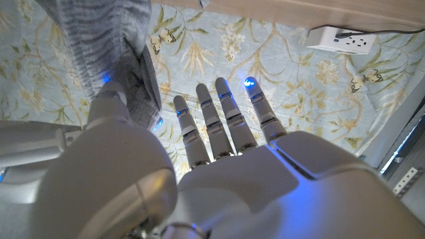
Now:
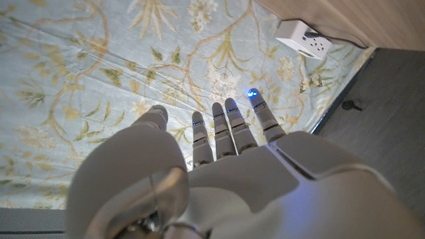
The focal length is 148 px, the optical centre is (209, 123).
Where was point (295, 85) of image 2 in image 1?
[344, 85]
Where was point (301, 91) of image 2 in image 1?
[354, 90]
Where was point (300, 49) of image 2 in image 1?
[337, 50]
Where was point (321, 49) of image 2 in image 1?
[362, 44]
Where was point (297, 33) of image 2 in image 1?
[327, 38]
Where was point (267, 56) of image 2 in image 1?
[301, 64]
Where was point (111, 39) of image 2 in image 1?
[172, 82]
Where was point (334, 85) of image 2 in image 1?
[401, 76]
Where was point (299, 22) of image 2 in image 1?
[326, 28]
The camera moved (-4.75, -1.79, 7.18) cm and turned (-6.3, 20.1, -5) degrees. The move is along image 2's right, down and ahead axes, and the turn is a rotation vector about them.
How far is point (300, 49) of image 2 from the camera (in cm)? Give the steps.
Same point in image 1: (337, 50)
Lens distortion: small, but non-square pixels can throw off triangulation
Depth ≈ 43.9 cm
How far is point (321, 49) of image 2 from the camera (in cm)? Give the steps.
Same point in image 1: (362, 44)
Lens distortion: small, but non-square pixels can throw off triangulation
Depth ≈ 41.8 cm
